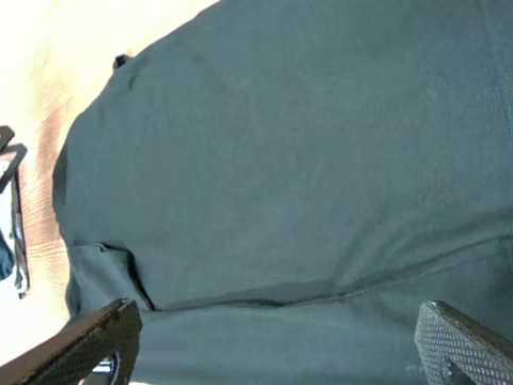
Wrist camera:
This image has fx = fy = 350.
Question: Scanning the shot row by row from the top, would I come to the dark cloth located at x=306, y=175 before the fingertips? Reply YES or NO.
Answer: YES.

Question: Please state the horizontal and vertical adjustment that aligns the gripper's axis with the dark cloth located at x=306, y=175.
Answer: Right 21 millimetres, down 33 millimetres.

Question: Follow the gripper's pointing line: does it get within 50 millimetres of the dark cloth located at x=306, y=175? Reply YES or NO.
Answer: YES.

